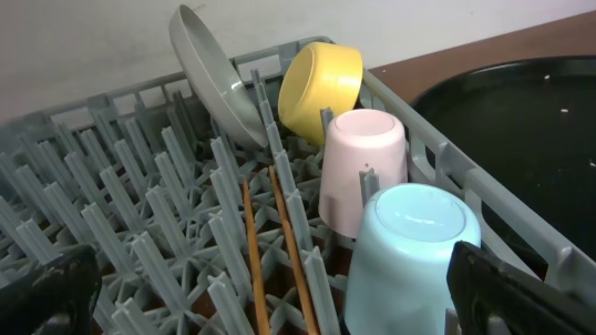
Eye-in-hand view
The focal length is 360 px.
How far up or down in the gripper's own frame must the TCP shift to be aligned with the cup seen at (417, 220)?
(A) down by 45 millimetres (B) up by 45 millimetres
A
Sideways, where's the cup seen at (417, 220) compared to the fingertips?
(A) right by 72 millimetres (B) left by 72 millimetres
A
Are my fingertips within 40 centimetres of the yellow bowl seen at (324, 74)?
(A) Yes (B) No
A
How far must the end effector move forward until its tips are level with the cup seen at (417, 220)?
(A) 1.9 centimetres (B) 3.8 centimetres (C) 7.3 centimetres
C
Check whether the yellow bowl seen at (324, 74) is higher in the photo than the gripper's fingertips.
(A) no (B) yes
B
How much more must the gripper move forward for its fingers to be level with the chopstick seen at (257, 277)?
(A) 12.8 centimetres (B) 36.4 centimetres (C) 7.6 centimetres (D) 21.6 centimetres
A
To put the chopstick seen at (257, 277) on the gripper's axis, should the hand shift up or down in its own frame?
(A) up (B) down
B
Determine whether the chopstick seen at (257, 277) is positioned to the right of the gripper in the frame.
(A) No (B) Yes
A
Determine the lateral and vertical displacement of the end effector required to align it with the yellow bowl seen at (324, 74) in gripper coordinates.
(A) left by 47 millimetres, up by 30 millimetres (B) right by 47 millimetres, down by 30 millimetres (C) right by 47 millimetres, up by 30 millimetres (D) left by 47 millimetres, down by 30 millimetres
B
